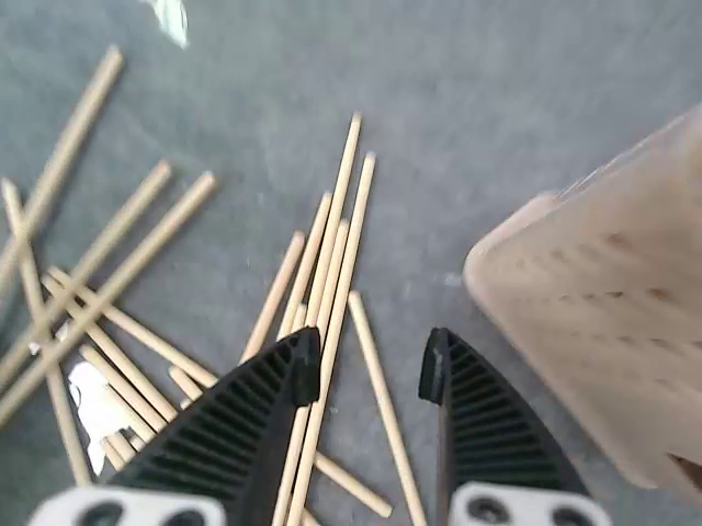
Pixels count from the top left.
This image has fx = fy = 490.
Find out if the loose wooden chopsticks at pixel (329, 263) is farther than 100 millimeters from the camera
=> yes
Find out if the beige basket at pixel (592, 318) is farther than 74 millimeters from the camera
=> yes
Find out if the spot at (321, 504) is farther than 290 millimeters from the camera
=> no
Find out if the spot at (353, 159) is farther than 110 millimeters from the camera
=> yes
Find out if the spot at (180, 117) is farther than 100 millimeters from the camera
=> yes
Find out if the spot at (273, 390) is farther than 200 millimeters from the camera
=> no
